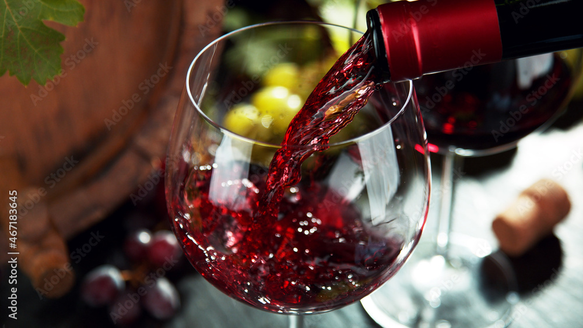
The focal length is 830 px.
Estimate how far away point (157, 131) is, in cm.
44.9
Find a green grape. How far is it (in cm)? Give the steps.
Position in the image: (276, 108)
Edges: (267, 87), (284, 133)
Size in the image = sqrt((284 - 267)^2 + (133 - 87)^2) = 49 px
Actual size ≈ 2.1 cm
Distance from the camera = focal length * actual size / size in the image = 830 * 2.1 / 49 = 35.6 cm
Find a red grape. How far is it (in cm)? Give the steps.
Position in the image: (102, 285)
Edges: (84, 300), (119, 270)
Size in the image = sqrt((119 - 84)^2 + (300 - 270)^2) = 46 px
Actual size ≈ 2.2 cm
Distance from the camera = focal length * actual size / size in the image = 830 * 2.2 / 46 = 39.7 cm
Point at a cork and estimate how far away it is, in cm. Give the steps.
Position in the image: (531, 217)
Edges: (499, 247), (562, 187)
Size in the image = sqrt((562 - 499)^2 + (247 - 187)^2) = 87 px
Actual size ≈ 4.4 cm
Distance from the camera = focal length * actual size / size in the image = 830 * 4.4 / 87 = 42.0 cm
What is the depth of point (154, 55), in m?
0.44
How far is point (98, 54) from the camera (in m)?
0.42
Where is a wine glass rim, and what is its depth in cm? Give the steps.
Position in the image: (273, 144)
Edges: (188, 71), (406, 106)
Size in the image = sqrt((406 - 188)^2 + (106 - 71)^2) = 221 px
Actual size ≈ 7.4 cm
Distance from the camera = focal length * actual size / size in the image = 830 * 7.4 / 221 = 27.8 cm
